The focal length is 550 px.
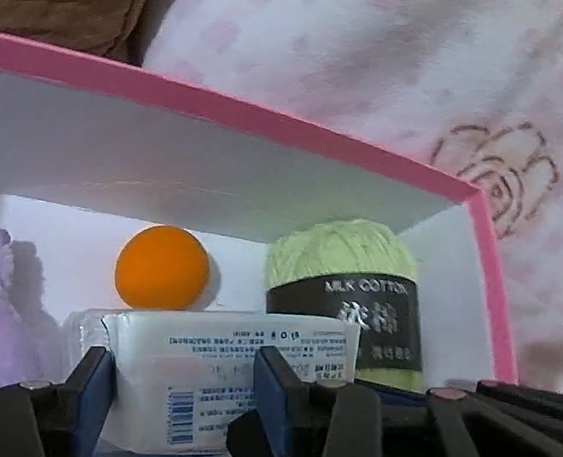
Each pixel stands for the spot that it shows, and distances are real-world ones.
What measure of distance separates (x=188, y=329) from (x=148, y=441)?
33 mm

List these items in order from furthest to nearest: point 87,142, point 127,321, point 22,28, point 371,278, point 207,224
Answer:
point 207,224 > point 371,278 > point 87,142 > point 22,28 > point 127,321

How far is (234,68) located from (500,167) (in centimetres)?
15.1

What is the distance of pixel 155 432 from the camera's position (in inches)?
5.49

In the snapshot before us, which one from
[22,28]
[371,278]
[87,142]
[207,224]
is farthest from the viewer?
[207,224]

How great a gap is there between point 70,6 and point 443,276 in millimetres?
210

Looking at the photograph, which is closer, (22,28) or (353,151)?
(22,28)

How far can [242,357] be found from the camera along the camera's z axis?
156mm

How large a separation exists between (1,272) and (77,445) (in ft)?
0.396

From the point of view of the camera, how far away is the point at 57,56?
15.0 cm

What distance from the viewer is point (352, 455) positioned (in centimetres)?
7.7

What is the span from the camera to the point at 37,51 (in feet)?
0.480

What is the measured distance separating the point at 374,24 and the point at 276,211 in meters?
0.098

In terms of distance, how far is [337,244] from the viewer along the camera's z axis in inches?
9.84

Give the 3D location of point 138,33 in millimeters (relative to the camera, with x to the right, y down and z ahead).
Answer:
(-65, -93, 241)

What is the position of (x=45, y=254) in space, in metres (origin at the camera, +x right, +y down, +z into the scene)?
(-0.105, 0.012, 0.230)

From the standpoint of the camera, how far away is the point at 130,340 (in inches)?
5.50

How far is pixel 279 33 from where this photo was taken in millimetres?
217

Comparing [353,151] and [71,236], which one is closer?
[353,151]

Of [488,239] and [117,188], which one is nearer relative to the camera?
[117,188]

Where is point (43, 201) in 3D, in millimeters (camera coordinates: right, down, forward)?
(-109, -13, 236)

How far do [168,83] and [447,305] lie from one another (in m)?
0.173

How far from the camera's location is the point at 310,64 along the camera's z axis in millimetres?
222
